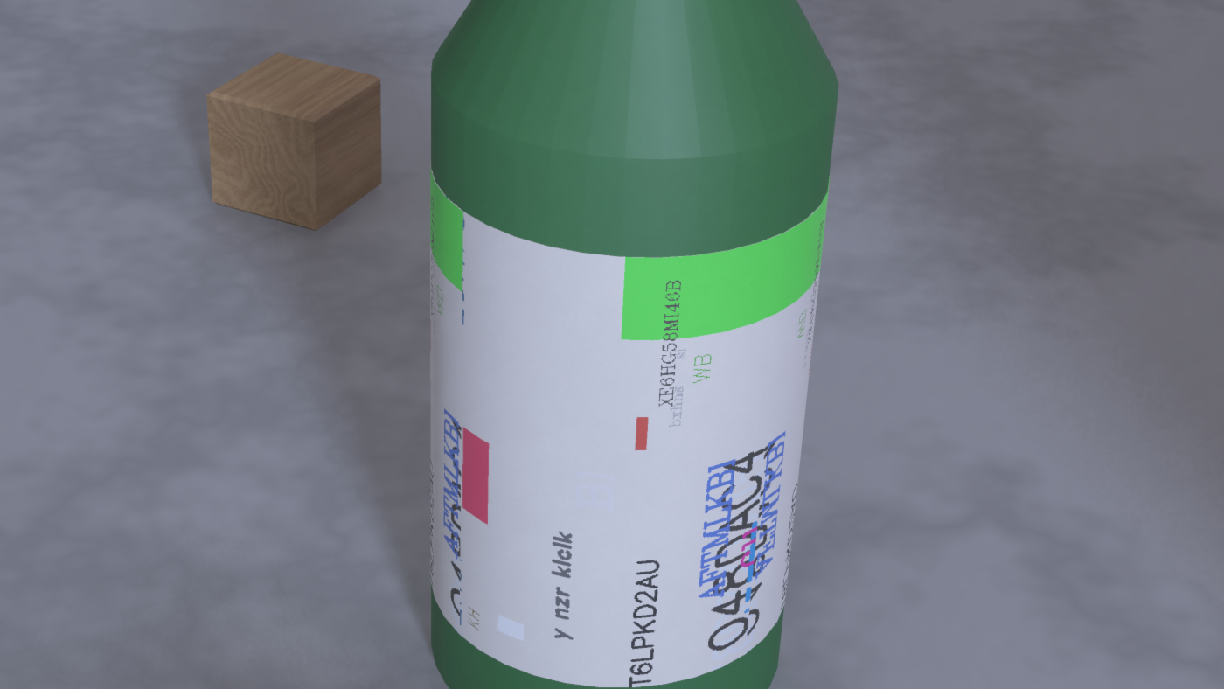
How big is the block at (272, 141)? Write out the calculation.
Real size ≈ 4.4 cm
Endpoints: (209, 142), (380, 140)
Size in pixels = √((380 − 209)² + (142 − 140)²) = 171 px
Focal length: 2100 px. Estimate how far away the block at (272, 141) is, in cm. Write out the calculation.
Depth = focal length × real size / size in pixels = 2100 × 4.4 / 171 = 54.0 cm
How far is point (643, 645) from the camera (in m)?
0.35
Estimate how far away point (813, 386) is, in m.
0.48
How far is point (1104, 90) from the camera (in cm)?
63.4
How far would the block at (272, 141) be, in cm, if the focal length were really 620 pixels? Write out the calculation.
Depth = focal length × real size / size in pixels = 620 × 4.4 / 171 = 16.0 cm
